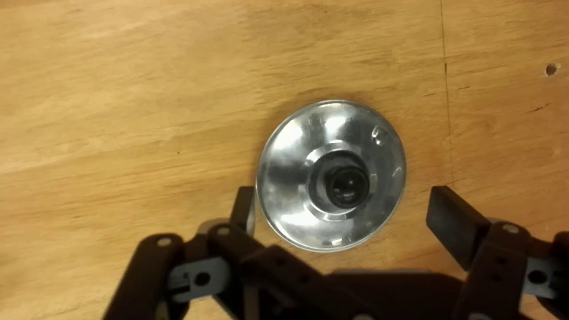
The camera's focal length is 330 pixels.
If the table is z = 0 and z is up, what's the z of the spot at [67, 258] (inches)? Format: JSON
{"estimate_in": 0.0}
